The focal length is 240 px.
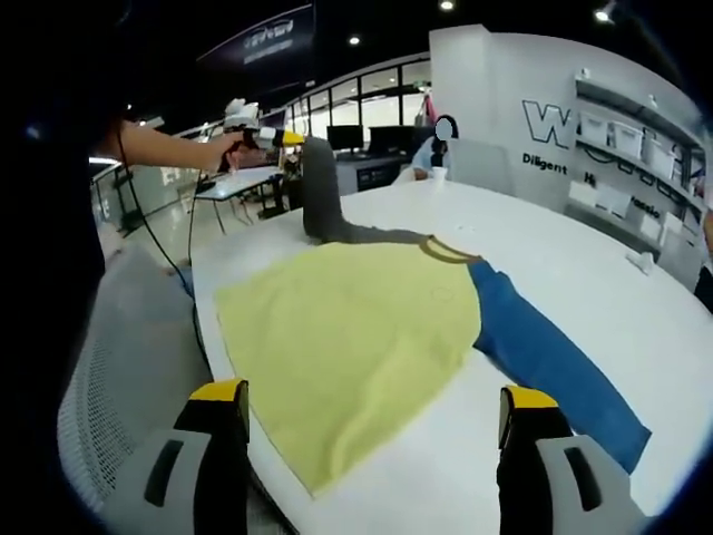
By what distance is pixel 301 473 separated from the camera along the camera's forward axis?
0.143m

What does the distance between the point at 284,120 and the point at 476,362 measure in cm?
85.5

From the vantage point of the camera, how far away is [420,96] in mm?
2861

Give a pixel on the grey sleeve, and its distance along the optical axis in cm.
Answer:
(320, 190), 47.6 cm

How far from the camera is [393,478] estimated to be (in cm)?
14.0

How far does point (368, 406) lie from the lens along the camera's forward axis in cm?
20.1

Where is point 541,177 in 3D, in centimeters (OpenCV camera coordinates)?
(182.8, -106.1, 183.2)

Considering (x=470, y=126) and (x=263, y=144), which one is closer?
(x=263, y=144)

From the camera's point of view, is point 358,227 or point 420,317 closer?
point 420,317

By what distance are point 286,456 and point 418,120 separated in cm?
297.4

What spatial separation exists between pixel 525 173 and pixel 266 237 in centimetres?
261.3

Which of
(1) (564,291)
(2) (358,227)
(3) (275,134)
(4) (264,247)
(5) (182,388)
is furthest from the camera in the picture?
(2) (358,227)

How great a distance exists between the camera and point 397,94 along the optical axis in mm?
3095

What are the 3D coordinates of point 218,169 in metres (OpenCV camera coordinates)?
(-0.324, -0.233, 0.394)

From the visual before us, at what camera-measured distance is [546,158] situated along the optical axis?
170.2 cm

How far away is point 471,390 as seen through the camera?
0.678 feet

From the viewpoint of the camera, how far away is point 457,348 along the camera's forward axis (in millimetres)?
251

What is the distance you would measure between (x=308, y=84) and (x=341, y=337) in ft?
2.404
